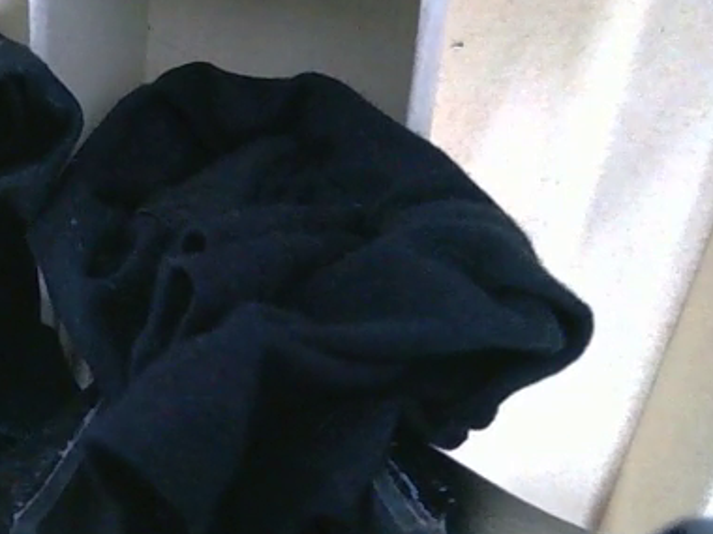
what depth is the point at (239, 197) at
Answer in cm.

11.6 cm

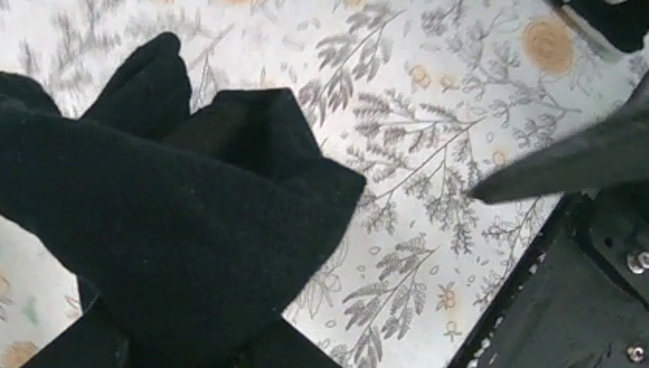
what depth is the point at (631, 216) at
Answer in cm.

44.1 cm

